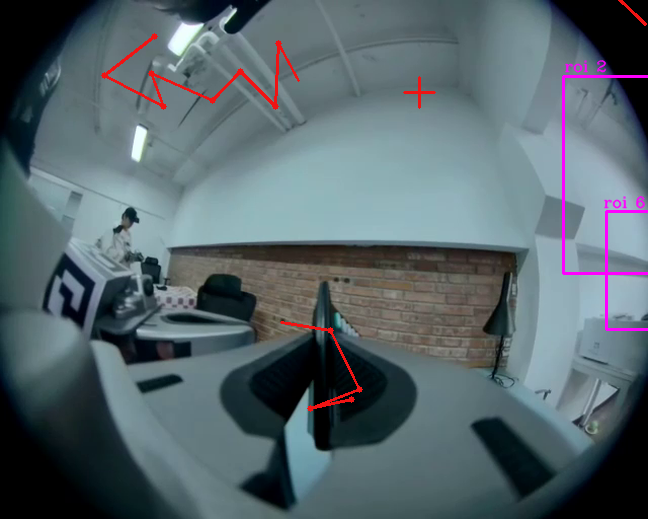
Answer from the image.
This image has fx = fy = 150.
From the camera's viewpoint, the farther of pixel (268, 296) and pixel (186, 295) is pixel (186, 295).
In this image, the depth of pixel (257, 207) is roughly 123 cm.
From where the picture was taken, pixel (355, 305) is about 86 cm away.
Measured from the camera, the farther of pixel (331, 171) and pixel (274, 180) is pixel (274, 180).
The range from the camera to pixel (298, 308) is 101 cm.
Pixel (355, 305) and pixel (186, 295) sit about 194 cm from each other.
